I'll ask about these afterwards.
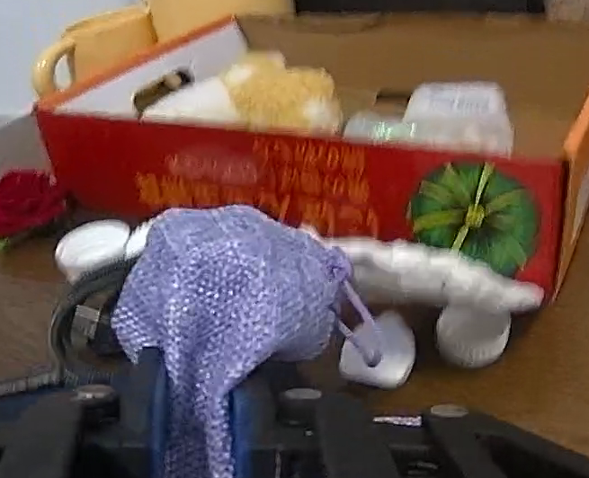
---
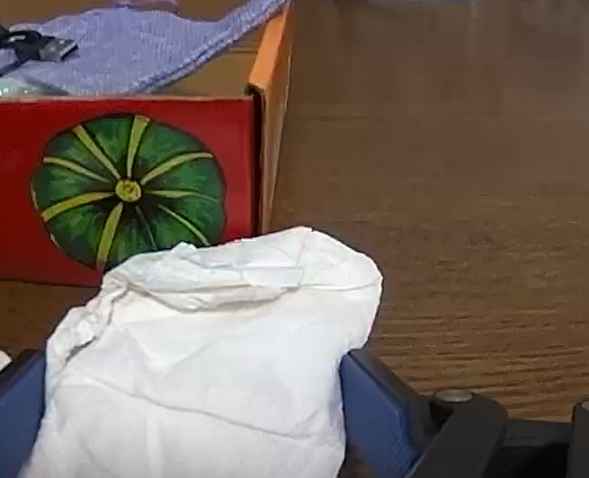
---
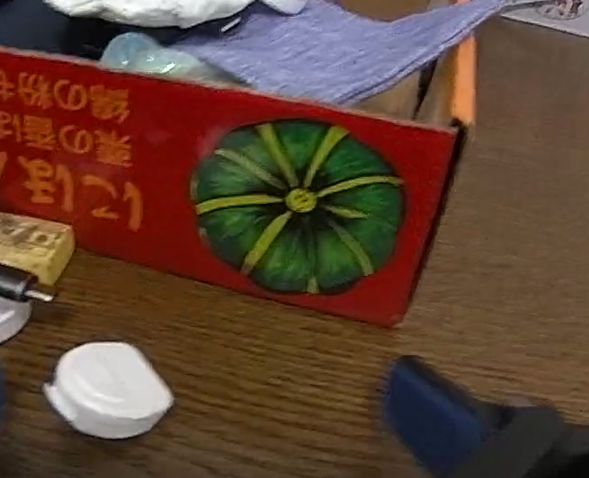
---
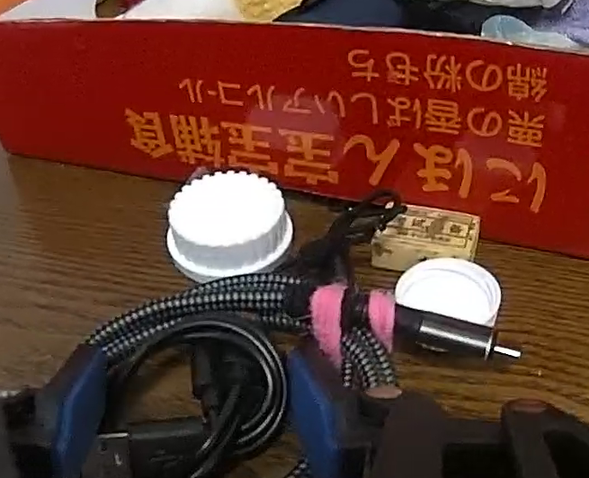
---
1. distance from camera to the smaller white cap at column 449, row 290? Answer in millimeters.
185
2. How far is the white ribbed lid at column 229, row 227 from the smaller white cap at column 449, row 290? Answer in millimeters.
70
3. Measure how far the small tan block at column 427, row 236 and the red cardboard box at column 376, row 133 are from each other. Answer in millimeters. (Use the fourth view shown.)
35
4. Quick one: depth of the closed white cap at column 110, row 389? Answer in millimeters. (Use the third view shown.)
155
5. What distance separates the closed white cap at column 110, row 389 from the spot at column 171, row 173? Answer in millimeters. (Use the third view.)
64
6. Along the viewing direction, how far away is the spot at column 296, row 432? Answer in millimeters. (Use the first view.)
98
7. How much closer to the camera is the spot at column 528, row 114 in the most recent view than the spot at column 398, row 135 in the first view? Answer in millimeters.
135
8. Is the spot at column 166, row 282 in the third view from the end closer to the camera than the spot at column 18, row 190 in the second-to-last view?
Yes
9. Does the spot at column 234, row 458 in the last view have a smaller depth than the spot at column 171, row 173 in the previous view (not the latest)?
Yes
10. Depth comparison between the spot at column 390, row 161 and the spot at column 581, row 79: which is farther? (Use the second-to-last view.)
spot at column 581, row 79
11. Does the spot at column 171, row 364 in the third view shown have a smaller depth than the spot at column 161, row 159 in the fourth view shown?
Yes
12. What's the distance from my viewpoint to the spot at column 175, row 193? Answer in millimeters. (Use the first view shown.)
370
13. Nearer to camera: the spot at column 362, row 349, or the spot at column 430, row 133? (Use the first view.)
spot at column 362, row 349
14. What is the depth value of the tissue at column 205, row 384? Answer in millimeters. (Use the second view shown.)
121
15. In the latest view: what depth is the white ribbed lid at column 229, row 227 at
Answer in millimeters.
208
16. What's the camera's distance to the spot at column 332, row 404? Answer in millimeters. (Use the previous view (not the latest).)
181
